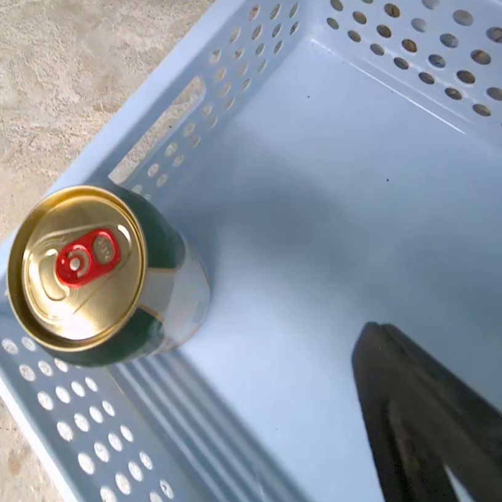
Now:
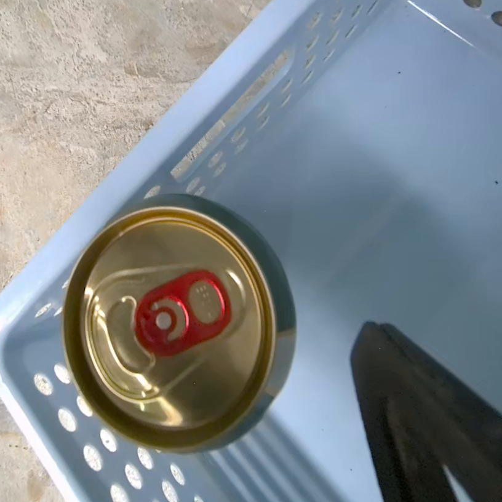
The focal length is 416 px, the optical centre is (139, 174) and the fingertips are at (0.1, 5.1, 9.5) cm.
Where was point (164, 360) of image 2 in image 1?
[75, 291]
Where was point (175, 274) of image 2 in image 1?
[84, 232]
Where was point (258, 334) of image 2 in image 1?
[139, 268]
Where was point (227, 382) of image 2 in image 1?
[118, 302]
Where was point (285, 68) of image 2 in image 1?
[201, 95]
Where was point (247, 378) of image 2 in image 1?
[127, 301]
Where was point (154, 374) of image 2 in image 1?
[68, 302]
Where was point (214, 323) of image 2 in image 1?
[109, 263]
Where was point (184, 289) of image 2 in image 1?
[89, 241]
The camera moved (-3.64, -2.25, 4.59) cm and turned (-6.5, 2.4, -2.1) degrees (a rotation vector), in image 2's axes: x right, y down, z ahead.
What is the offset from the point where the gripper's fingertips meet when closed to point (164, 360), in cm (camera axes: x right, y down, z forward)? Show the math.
In image 1: (75, 291)
Lens distortion: small
Without the rotation = (75, 291) rotated by (6.5, -2.4, 2.1) degrees = (55, 239)
Disparity in y = 239 - 360 = -121 px
Pixels from centre = 239 - 174 = 65 px
Depth = (focal length * move down - pixels from centre * move ahead) / disparity = (416 * (-2.25) - 65 * 4.59) / (-121) = (-936 - 298.35) / (-121) = -1234.35 / (-121) = 10.2 cm
Right of the camera: about 0.6 cm
Down from the camera: about 4.3 cm
Offset = (right, down, depth) - fingertips = (0.6, 4.3, 10.2) - (0.1, 5.1, 9.5) = (0.5, -0.8, 0.7) cm
Would closing now pinch that exact spot? maybe
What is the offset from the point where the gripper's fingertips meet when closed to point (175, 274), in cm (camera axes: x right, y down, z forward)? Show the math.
In image 1: (84, 232)
Lens distortion: small
Without the rotation = (84, 232) rotated by (6.5, -2.4, 2.1) degrees = (66, 182)
Disparity in x = 66 - 175 = -109 px
Pixels from centre = 66 - 139 = -73 px
Depth = (focal length * move right - pixels from centre * move ahead) / disparity = (416 * (-3.64) - (-73) * 4.59) / (-109) = (-1514.24 - (-335.07)) / (-109) = -1179.17 / (-109) = 10.8 cm
Right of the camera: about 0.9 cm
Down from the camera: about 2.4 cm
Offset = (right, down, depth) - fingertips = (0.9, 2.4, 10.8) - (0.1, 5.1, 9.5) = (0.8, -2.7, 1.3) cm
Would closing now pinch that exact spot? no
